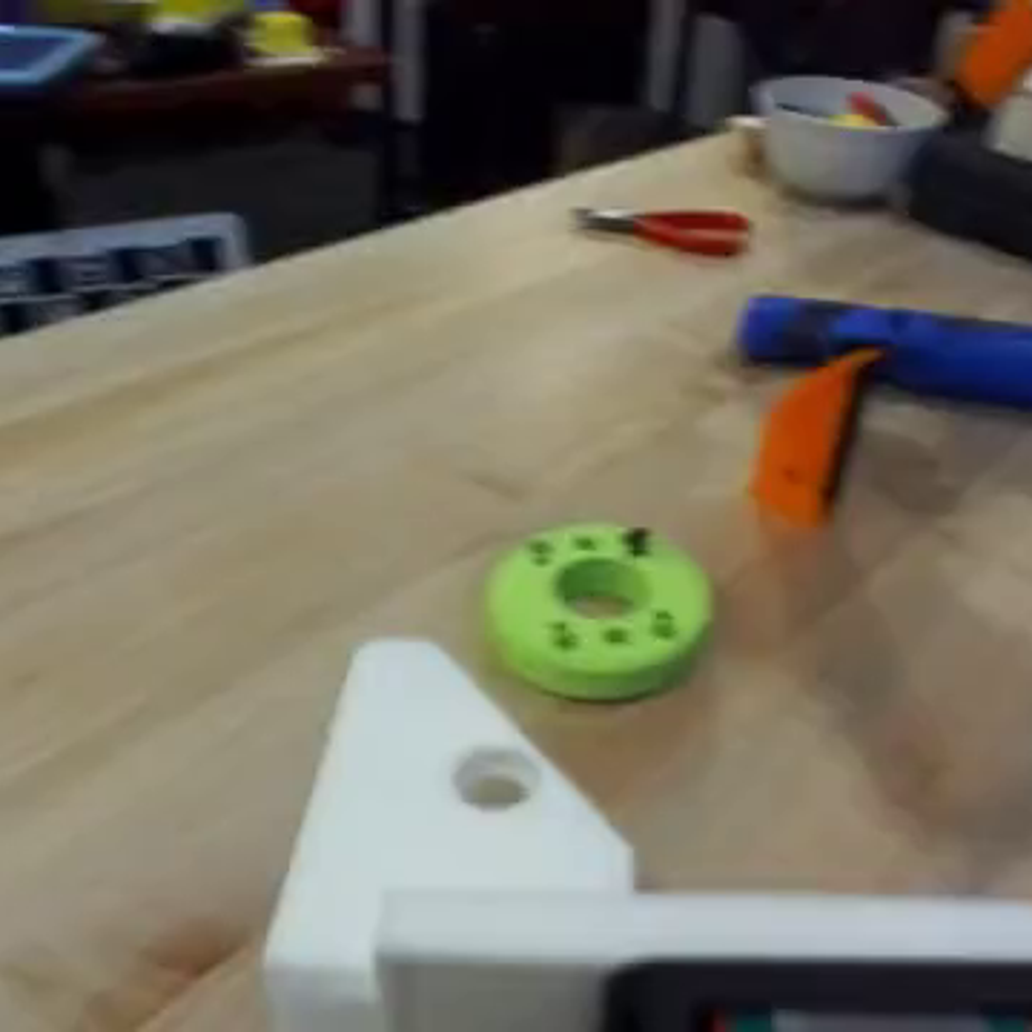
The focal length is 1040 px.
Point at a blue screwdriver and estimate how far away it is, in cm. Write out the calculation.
Pixel: (993, 362)
Edge pixels: (931, 393), (942, 316)
Size in the image = √((942 − 931)² + (393 − 316)²) = 78 px
Actual size ≈ 4.3 cm
Depth = focal length × actual size / size in the image = 1040 × 4.3 / 78 = 57.3 cm
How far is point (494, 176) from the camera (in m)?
2.64
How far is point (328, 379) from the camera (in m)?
0.57
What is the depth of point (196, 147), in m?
3.48
